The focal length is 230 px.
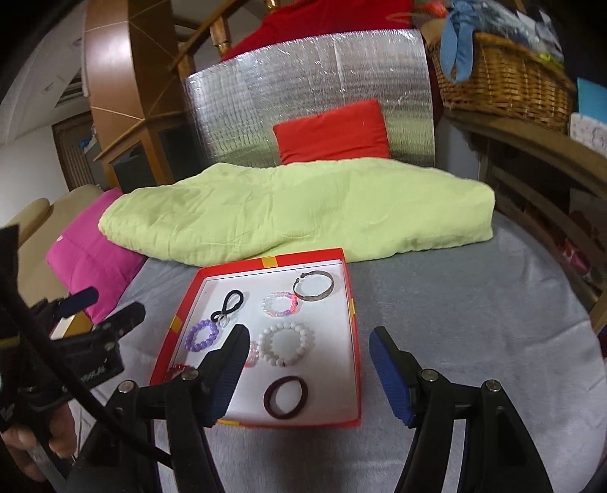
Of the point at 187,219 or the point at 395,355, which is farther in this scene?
the point at 187,219

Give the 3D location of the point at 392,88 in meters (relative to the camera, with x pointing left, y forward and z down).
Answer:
(-0.306, 0.618, -0.645)

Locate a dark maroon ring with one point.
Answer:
(286, 397)

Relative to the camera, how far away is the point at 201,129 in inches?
32.49

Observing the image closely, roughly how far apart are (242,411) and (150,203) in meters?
0.51

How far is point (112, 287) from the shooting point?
1.421ft

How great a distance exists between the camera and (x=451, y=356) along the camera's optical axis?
0.22 meters

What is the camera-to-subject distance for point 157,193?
0.51 metres

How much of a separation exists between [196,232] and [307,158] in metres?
0.54

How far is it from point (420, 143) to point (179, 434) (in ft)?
3.19

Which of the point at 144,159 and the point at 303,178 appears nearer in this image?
the point at 303,178

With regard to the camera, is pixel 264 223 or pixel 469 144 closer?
pixel 264 223

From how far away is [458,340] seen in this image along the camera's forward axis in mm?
233

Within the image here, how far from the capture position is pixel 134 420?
0.146ft

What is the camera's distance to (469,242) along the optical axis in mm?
350

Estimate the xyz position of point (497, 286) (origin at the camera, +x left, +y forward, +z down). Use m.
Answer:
(-0.295, 0.273, 0.030)

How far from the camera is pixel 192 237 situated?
0.41 metres

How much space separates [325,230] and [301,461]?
0.35 m
